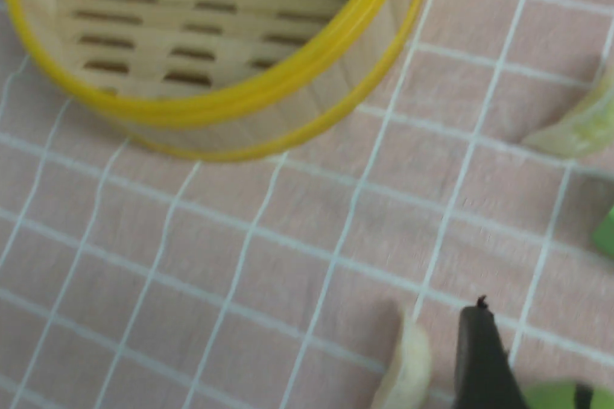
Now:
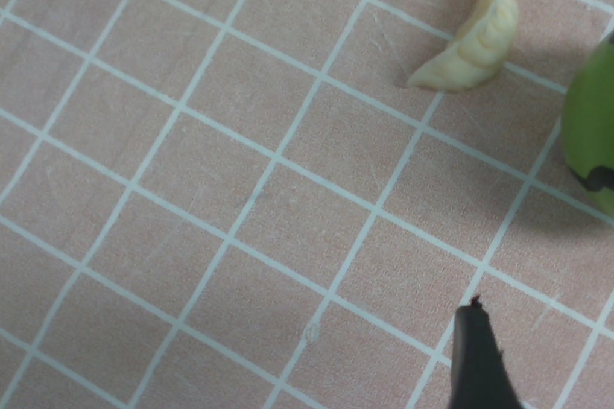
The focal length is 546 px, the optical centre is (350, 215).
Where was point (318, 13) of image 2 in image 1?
[272, 350]
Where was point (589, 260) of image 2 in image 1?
out of view
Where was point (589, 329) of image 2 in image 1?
out of view
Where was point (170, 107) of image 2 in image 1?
out of view
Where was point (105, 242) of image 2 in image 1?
out of view
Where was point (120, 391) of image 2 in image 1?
out of view
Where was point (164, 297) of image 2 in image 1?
out of view
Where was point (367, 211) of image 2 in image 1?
out of view
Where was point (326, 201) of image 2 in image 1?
out of view
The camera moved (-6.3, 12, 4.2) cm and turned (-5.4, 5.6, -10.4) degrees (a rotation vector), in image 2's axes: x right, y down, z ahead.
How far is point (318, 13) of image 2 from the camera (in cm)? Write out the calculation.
Match in image 1: (272, 350)
Lens distortion: small
Without the rotation = (272, 350) rotated by (5.4, -5.6, 10.4) degrees = (200, 278)
Parallax in y = 278 − 13 = 265 px
Pixels from centre = 278 − 215 = 63 px
Depth = (focal length × move down − pixels from centre × move ahead) / parallax = (546 × 12 − 63 × 4.2) / 265 = (6552 − 264.6) / 265 = 6287.4 / 265 = 23.7 cm
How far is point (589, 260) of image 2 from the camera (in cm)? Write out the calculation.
Match in image 1: out of view, so can't triangulate
Depth by eye ≈ 21.4 cm
